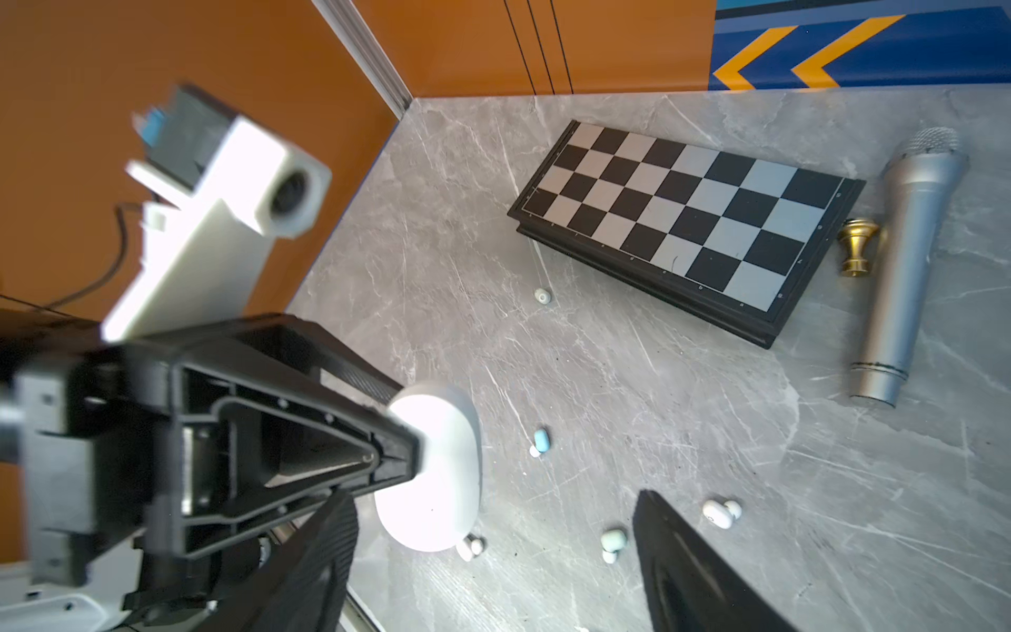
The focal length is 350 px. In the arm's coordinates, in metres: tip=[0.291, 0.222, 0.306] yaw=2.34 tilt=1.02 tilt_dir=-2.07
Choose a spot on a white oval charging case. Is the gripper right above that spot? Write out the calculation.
White oval charging case: at (435, 465)
Spot straight below the gripper: (626, 505)
Gap right in the picture ≈ -0.031 m
Gap up in the picture ≈ 0.012 m
Picture right, in the arm's axes = (cos(yaw), sin(yaw)) = (cos(2.34), sin(2.34)) = (-0.696, 0.718)
Picture up, in the arm's axes = (-sin(yaw), cos(yaw)) = (-0.718, -0.696)
Move = gap right × picture right + gap up × picture up = -0.031 × (-0.696, 0.718) + 0.012 × (-0.718, -0.696) = (0.013, -0.031) m
Target = tip + move = (0.291, 0.222) + (0.013, -0.031) = (0.304, 0.191) m
Length of the move = √(0.013² + (-0.031)²) = 0.034 m
Lined up (within 0.02 m)? 0.034 ≥ 0.02, so no
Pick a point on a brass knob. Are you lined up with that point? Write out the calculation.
Brass knob: at (856, 245)
Spot straight below the gripper: (626, 505)
Gap right in the picture ≈ 0.232 m
Gap up in the picture ≈ 0.190 m
Picture right, in the arm's axes = (cos(yaw), sin(yaw)) = (cos(2.34), sin(2.34)) = (-0.696, 0.718)
Picture up, in the arm's axes = (-sin(yaw), cos(yaw)) = (-0.718, -0.696)
Move = gap right × picture right + gap up × picture up = 0.232 × (-0.696, 0.718) + 0.190 × (-0.718, -0.696) = (-0.298, 0.034) m
Target = tip + move = (0.291, 0.222) + (-0.298, 0.034) = (-0.007, 0.256) m
Length of the move = √((-0.298)² + 0.034²) = 0.300 m
Lined up (within 0.02 m)? 0.300 ≥ 0.02, so no
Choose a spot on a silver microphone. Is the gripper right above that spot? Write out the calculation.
Silver microphone: at (903, 257)
Spot straight below the gripper: (626, 505)
Gap right in the picture ≈ 0.248 m
Gap up in the picture ≈ 0.165 m
Picture right, in the arm's axes = (cos(yaw), sin(yaw)) = (cos(2.34), sin(2.34)) = (-0.696, 0.718)
Picture up, in the arm's axes = (-sin(yaw), cos(yaw)) = (-0.718, -0.696)
Move = gap right × picture right + gap up × picture up = 0.248 × (-0.696, 0.718) + 0.165 × (-0.718, -0.696) = (-0.291, 0.063) m
Target = tip + move = (0.291, 0.222) + (-0.291, 0.063) = (0.000, 0.285) m
Length of the move = √((-0.291)² + 0.063²) = 0.298 m
Lined up (within 0.02 m)? 0.298 ≥ 0.02, so no
